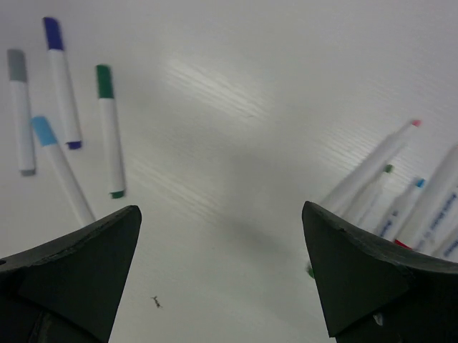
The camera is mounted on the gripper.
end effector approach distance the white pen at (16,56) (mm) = 176
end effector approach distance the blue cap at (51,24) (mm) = 189
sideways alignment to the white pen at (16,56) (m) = left: 0.20
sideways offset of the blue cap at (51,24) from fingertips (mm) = left: 157
